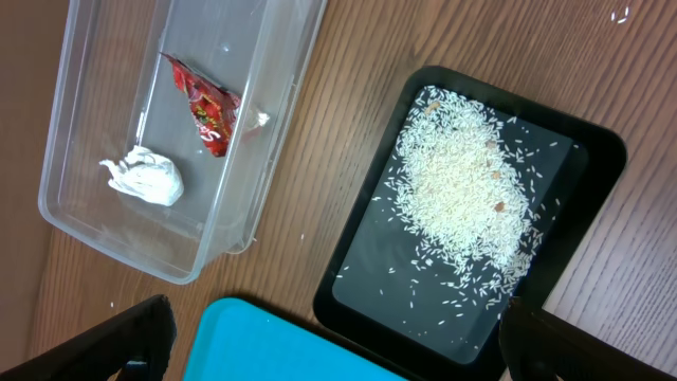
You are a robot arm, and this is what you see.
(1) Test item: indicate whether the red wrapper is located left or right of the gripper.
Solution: left
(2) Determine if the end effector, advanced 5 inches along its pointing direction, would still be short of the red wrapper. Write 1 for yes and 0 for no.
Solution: 1
